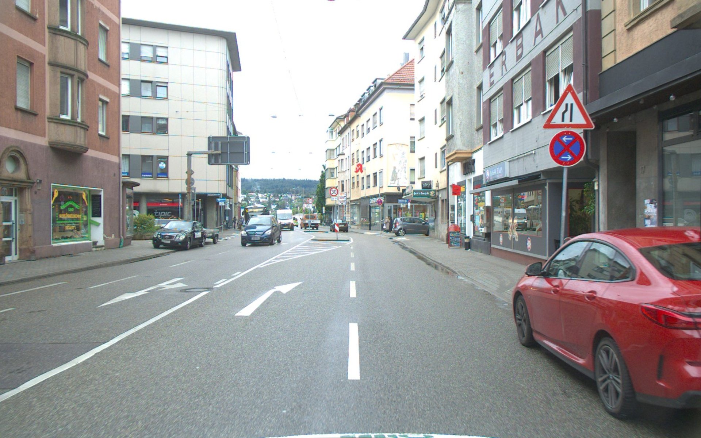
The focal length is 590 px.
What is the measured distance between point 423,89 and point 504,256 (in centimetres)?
2455

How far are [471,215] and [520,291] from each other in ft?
69.1

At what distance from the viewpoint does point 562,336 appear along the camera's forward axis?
6.11 metres

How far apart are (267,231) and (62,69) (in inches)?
543

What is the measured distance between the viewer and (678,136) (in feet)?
31.8

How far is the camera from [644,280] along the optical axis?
465cm

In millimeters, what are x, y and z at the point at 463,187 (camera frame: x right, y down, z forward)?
(5407, -1335, 29844)

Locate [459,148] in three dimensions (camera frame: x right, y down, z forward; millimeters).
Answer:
(4778, -2930, 27194)

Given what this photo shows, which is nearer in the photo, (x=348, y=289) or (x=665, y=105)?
(x=665, y=105)

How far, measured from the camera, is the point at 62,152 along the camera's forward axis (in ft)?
75.5

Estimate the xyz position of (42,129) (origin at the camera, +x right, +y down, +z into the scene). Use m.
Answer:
(-11.46, -2.98, 21.51)

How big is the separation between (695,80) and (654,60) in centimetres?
220

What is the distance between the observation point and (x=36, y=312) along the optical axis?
9.84 m

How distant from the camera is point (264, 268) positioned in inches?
685

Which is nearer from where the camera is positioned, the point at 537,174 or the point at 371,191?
the point at 537,174

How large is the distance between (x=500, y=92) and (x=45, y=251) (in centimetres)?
1736

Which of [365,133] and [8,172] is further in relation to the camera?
[365,133]

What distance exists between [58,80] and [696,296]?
2541 cm

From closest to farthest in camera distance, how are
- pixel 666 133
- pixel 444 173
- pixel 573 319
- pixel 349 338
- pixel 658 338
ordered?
1. pixel 658 338
2. pixel 573 319
3. pixel 349 338
4. pixel 666 133
5. pixel 444 173

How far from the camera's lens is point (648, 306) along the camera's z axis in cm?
436

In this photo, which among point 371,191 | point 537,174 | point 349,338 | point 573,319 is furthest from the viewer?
point 371,191

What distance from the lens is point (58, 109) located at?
23627 mm

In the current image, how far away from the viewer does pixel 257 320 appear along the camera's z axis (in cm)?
886
